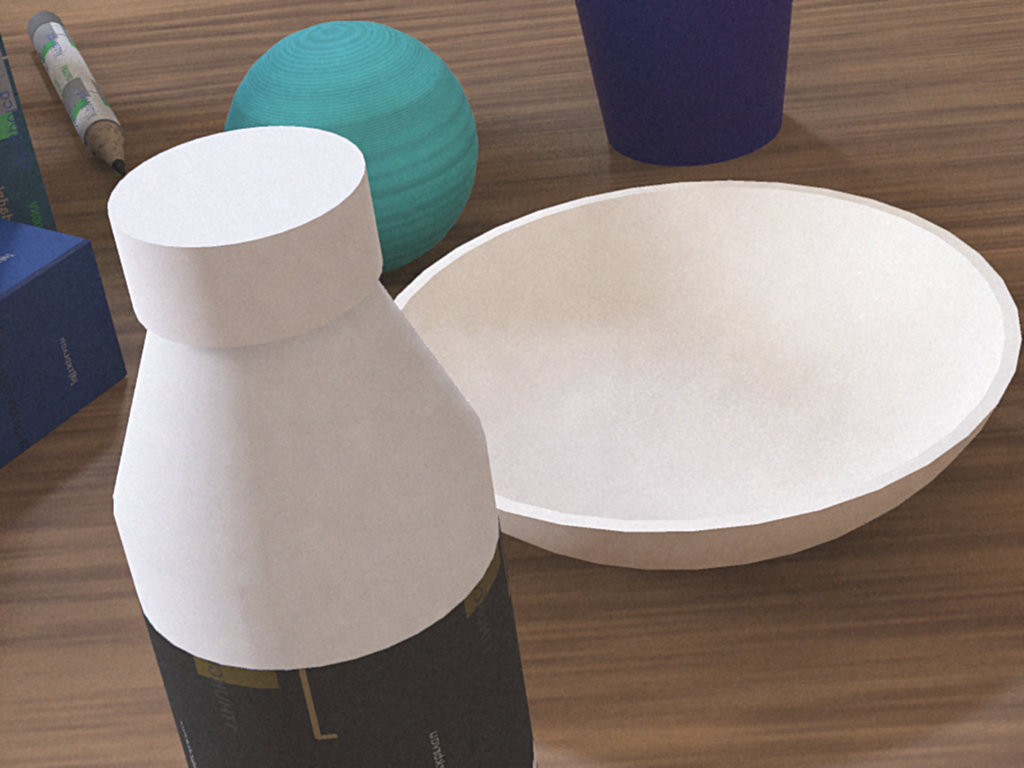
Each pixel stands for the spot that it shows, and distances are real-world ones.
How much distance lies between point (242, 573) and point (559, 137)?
320 millimetres

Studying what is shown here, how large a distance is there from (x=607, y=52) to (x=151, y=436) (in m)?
0.289

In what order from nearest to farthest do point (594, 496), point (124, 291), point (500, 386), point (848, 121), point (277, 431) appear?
point (277, 431) < point (594, 496) < point (500, 386) < point (124, 291) < point (848, 121)

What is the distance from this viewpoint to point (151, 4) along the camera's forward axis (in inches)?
25.58

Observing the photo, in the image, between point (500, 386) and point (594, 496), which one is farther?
point (500, 386)

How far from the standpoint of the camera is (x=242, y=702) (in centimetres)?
22.8

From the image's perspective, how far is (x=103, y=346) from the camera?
42.9cm

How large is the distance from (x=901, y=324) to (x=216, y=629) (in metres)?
0.208

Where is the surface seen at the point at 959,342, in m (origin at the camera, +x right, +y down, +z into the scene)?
(0.090, -0.008, 0.371)

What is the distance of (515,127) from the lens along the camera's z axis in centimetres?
52.9

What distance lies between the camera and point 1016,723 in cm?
30.9

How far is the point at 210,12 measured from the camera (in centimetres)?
63.6

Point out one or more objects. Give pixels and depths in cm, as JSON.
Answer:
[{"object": "bowl", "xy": [715, 366], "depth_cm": 40.4}]

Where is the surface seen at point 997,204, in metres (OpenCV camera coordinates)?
(0.120, -0.044, 0.458)

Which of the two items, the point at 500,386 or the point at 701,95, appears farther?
the point at 701,95

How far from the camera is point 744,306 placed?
1.349 feet

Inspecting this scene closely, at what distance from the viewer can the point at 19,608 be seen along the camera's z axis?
14.50 inches

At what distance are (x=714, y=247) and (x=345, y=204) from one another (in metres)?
0.218
